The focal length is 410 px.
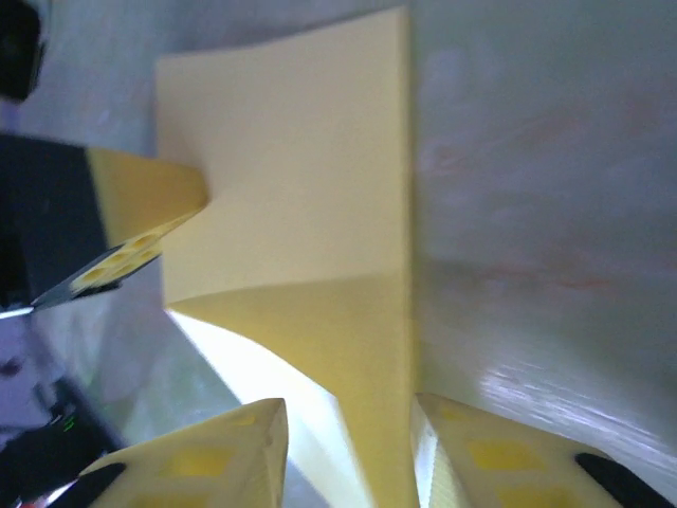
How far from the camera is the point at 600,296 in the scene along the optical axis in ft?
0.34

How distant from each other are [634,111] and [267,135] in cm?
12.4

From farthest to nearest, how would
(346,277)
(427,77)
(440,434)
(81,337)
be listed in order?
(81,337)
(346,277)
(427,77)
(440,434)

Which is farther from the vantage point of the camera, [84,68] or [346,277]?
[84,68]

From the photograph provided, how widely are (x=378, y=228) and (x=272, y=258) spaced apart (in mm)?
46

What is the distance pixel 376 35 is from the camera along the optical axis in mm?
139

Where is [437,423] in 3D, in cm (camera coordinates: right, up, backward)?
(1.8, -3.1, -7.5)

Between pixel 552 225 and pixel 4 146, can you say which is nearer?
pixel 552 225

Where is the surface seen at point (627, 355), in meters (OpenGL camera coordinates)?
(0.070, -0.025, -0.100)

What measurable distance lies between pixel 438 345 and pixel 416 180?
55mm

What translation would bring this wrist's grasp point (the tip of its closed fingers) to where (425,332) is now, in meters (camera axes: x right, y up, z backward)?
(0.027, 0.010, -0.045)

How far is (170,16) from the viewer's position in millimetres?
231

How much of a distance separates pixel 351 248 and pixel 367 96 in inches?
2.11

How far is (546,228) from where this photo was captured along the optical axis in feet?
0.36

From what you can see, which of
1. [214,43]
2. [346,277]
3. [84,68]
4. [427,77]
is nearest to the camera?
[427,77]

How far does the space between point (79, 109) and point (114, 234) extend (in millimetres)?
284

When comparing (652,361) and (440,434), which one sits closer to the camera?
(440,434)

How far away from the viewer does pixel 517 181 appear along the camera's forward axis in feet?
0.37

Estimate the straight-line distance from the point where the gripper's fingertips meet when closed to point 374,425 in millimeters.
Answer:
59

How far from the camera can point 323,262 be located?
154mm

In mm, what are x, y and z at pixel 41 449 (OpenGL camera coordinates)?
(-280, -182, -381)

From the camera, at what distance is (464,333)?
0.13 m

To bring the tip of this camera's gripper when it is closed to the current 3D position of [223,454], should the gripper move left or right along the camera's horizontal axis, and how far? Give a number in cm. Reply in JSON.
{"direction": "left", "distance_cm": 2.2}

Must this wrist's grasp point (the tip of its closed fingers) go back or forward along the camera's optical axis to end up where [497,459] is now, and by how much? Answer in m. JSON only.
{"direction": "back", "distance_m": 0.025}

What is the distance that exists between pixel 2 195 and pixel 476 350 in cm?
16.5

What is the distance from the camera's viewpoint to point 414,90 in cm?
13.2

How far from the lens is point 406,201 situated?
13.8 cm
